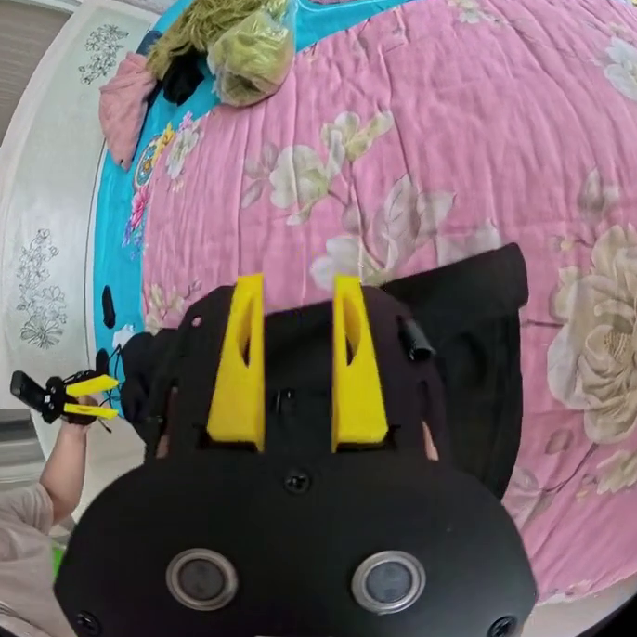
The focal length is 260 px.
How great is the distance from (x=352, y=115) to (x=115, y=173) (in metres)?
1.040

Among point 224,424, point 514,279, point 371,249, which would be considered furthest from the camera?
point 371,249

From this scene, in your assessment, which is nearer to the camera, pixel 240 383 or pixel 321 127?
pixel 240 383

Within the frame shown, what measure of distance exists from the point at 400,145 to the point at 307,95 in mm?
175

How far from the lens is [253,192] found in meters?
0.343

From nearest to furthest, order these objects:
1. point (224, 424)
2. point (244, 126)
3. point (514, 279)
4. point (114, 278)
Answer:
point (224, 424), point (514, 279), point (244, 126), point (114, 278)

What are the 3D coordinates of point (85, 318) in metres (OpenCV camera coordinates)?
(-0.962, 0.037, 0.822)

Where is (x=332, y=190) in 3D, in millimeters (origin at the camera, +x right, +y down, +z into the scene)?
(19, -149, 283)

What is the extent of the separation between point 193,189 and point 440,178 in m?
0.437

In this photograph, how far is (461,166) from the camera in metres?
0.208

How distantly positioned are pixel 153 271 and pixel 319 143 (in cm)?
49.0

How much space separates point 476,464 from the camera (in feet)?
0.769

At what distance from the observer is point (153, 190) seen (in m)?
0.541

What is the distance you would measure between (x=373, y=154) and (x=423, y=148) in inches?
2.30

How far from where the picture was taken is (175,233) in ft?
1.556

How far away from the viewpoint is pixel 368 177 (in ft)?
0.857

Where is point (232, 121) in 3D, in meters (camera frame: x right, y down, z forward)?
(-0.154, -0.357, 0.370)

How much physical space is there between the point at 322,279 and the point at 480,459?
0.269 meters

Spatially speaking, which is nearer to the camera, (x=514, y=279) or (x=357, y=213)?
(x=514, y=279)

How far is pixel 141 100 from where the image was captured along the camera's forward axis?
52.8 cm

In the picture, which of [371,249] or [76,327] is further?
[76,327]

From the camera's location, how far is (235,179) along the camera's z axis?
0.366 m

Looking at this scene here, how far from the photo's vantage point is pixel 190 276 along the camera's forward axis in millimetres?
445
